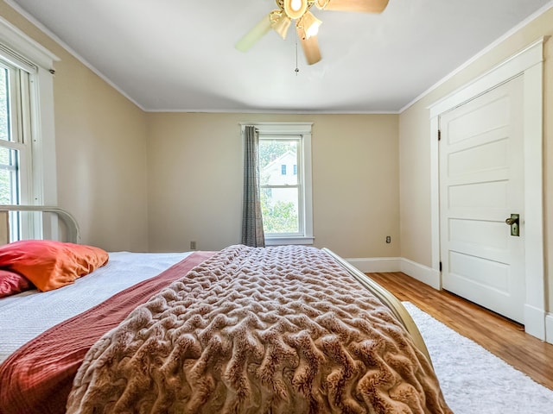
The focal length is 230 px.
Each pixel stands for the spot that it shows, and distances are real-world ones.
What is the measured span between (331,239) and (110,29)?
3.30m

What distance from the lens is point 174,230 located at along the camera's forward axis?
3.35 metres

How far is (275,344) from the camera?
0.63 meters

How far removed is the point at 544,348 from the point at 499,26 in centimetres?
245

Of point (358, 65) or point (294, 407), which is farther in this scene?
point (358, 65)

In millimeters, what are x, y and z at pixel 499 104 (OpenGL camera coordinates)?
(1975, 905, -2051)

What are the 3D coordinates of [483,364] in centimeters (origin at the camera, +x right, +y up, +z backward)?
(131, -100, -146)

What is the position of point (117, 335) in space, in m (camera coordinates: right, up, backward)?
(-0.44, -0.36, -0.64)

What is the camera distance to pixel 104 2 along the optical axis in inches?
61.9

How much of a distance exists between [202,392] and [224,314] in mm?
210

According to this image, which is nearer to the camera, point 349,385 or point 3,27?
point 349,385

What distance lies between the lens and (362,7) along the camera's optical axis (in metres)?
1.40

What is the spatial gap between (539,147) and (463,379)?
1.74m

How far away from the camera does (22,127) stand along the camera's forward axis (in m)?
1.74

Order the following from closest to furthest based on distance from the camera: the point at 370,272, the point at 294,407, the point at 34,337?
the point at 294,407, the point at 34,337, the point at 370,272

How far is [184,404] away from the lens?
0.58 m

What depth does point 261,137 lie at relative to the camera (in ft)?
11.3

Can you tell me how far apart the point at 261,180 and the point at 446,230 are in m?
2.43

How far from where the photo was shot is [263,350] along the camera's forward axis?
0.62m

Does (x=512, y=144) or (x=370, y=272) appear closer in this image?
(x=512, y=144)

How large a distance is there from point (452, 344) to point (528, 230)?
1086mm

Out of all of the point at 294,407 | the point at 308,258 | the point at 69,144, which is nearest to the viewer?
the point at 294,407

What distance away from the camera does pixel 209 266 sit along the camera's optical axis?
124 cm
